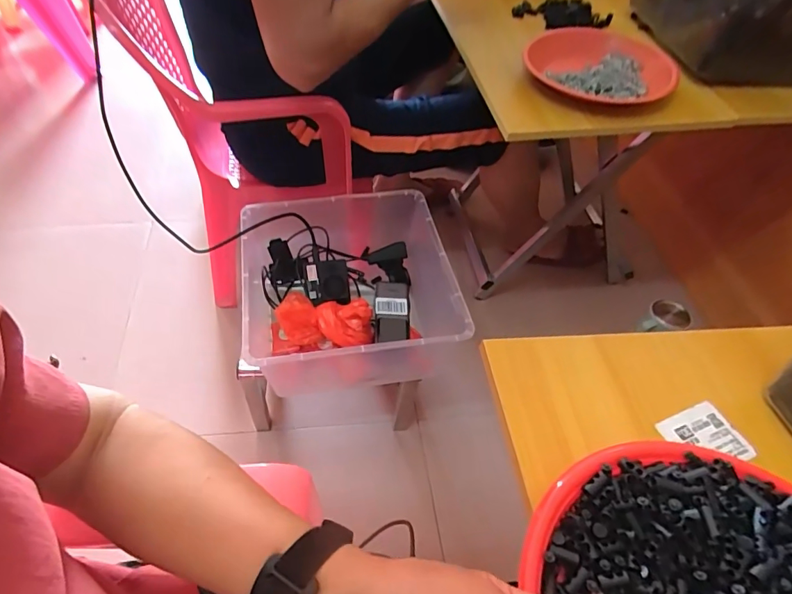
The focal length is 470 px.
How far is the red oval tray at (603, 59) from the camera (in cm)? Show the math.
Edge pixels: (523, 53), (678, 79)
Real span: about 22.0 cm
Span in pixels = sqrt((678 - 523)^2 + (79 - 53)^2) = 157 px
Depth = focal length * real span / span in pixels = 470 * 22.0 / 157 = 65.9 cm
